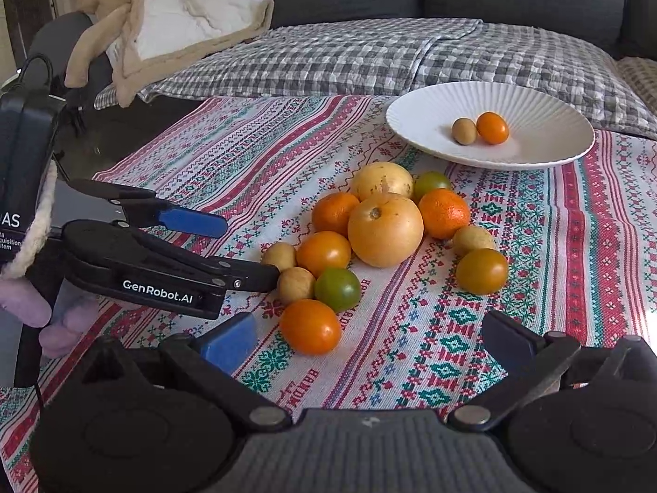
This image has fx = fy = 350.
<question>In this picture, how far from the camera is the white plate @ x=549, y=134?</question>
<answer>About 12 inches.</answer>
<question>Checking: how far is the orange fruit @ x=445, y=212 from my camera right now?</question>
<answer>About 9 inches.</answer>
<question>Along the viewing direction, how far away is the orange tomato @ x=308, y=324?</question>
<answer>About 7 inches.</answer>
